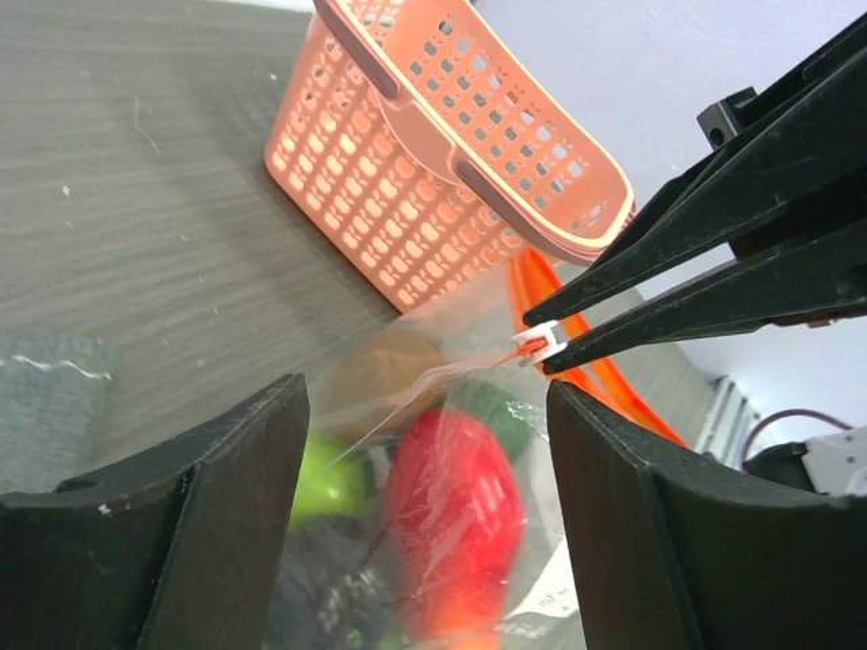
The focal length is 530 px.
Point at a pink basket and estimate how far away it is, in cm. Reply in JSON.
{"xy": [420, 145], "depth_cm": 34.8}
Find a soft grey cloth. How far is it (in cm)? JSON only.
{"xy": [56, 378], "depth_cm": 27.6}
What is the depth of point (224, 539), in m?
0.09
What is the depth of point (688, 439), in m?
0.66
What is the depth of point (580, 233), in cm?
46.5
